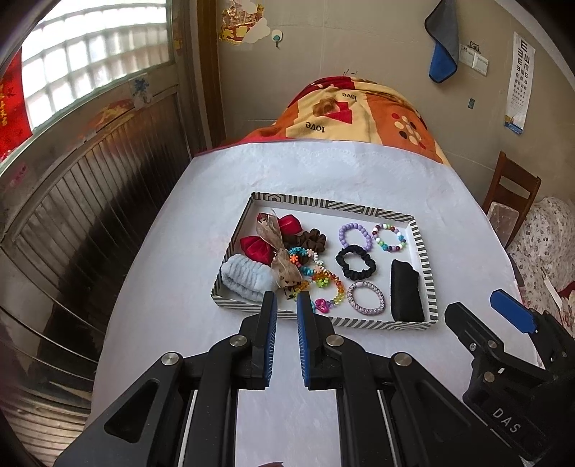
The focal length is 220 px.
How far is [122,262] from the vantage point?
0.423m

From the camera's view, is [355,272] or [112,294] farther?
[112,294]

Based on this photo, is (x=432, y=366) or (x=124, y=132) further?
(x=124, y=132)

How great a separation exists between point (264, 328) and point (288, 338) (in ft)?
0.709

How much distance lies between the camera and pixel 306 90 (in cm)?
63.5

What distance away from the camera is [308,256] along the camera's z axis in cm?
35.0

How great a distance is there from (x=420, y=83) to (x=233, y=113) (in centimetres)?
74.8

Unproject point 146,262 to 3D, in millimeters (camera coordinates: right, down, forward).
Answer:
(-258, 38, 344)

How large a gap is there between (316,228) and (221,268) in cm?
19.4

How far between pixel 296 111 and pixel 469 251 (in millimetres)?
629

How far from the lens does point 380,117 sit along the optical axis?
57.7 centimetres

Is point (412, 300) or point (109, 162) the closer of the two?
point (412, 300)

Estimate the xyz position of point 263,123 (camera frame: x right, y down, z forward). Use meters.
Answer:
(-0.095, -0.476, 0.801)

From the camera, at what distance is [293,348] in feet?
0.885

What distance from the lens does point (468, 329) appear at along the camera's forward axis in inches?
3.76

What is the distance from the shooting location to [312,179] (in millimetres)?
480

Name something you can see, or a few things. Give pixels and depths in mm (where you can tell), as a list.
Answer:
- black scrunchie [356, 263]: 360 mm
- striped tray [424, 259]: 332 mm
- purple bead bracelet [355, 235]
- multicolour bead bracelet [389, 237]
- rainbow bead string [320, 280]
- white cloth-covered table [180, 252]: 364 mm

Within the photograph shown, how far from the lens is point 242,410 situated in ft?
0.696
